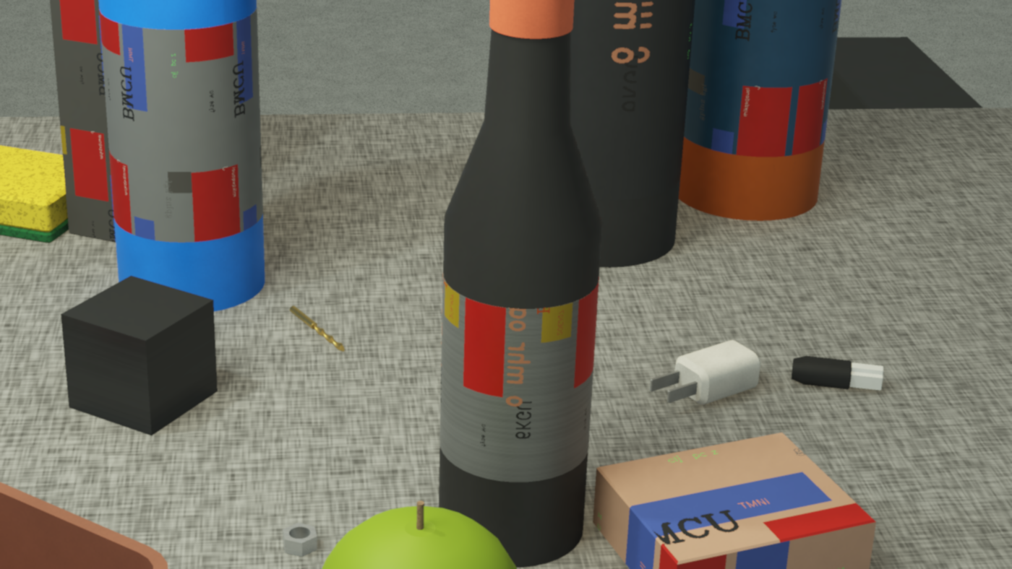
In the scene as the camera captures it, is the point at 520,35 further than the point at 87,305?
No

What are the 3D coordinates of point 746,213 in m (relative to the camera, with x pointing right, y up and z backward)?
(0.140, 0.042, -1.011)

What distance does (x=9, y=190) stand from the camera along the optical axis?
954mm

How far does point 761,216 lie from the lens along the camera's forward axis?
1.012 meters

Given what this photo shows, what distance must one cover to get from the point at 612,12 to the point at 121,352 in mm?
306

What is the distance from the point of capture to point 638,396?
0.818 meters

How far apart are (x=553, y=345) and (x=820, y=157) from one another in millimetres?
421

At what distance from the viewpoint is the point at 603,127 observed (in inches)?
35.88

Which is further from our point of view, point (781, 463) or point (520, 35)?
point (781, 463)

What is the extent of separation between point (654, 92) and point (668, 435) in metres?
0.210

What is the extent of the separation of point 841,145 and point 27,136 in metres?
0.523

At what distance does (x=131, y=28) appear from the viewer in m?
0.818

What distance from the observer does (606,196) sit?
928 mm

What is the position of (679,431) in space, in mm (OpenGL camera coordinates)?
(79, -67, -789)

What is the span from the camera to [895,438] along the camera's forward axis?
79.0 cm

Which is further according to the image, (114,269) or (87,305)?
(114,269)

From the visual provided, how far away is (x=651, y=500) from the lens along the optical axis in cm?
68.4
